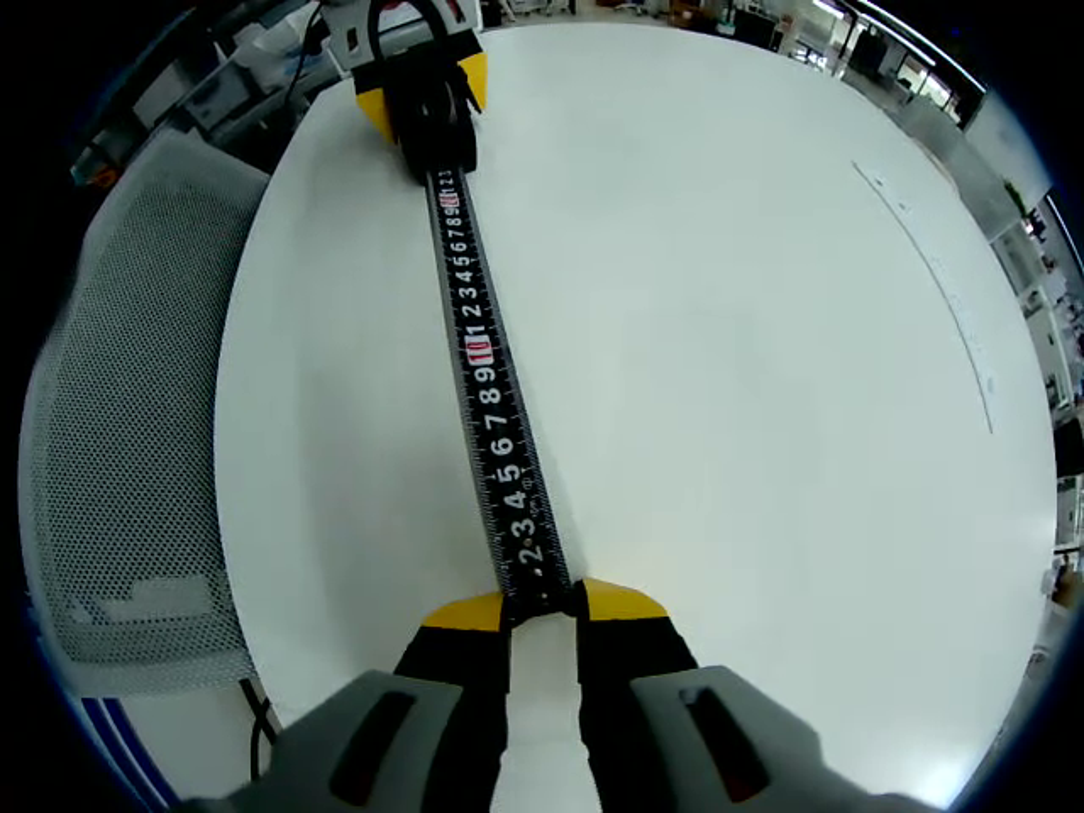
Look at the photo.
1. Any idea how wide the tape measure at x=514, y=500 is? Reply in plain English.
The real-world width of the tape measure at x=514, y=500 is close to 0.023 meters.
